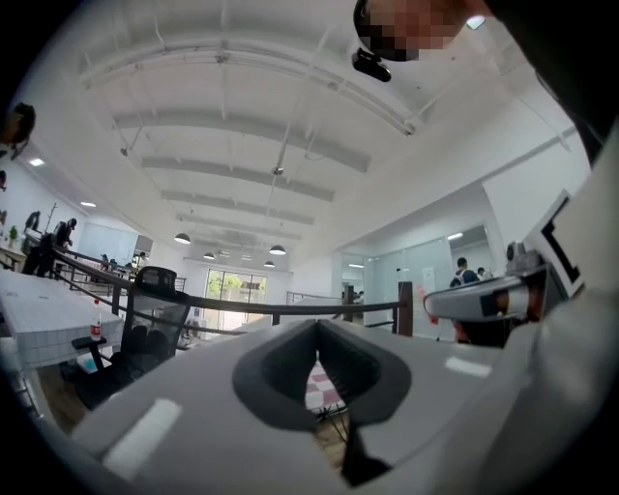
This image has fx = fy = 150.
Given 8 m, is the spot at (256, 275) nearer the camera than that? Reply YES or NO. YES
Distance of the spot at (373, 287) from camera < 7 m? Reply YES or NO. YES
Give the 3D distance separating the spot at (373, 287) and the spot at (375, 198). 3.05 m
